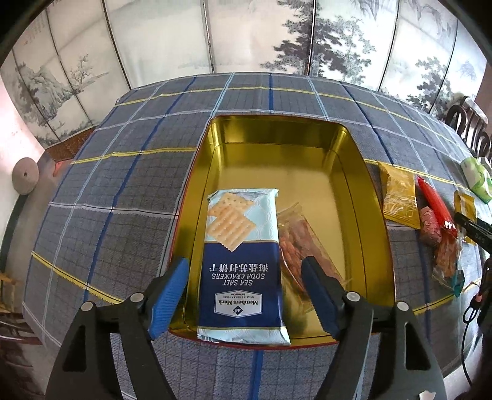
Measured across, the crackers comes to 5 centimeters.
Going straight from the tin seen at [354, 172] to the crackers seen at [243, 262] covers 17 centimeters.
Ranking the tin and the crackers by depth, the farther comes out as the tin.
